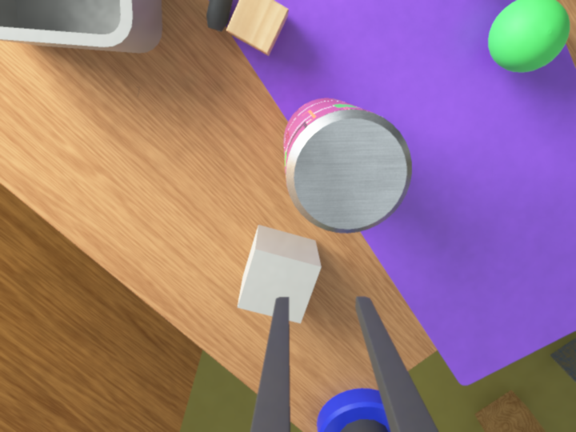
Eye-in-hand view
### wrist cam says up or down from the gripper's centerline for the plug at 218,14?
up

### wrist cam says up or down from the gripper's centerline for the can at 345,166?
up

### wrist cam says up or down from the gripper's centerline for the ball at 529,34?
up

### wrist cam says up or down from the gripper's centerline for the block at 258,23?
up

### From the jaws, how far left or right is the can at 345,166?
1.9 centimeters right

